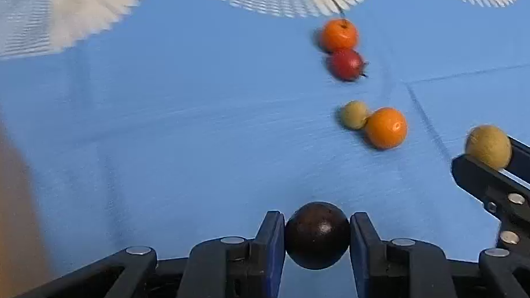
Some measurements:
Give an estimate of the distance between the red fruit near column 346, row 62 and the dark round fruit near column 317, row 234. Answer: It comes to 30 centimeters.
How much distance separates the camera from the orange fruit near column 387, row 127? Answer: Close to 38 centimeters.
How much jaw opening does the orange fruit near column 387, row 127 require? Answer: Probably around 4 centimeters.
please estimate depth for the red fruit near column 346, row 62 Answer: Estimated at 42 centimeters.
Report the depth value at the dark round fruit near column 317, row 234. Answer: I'd say 14 centimeters.
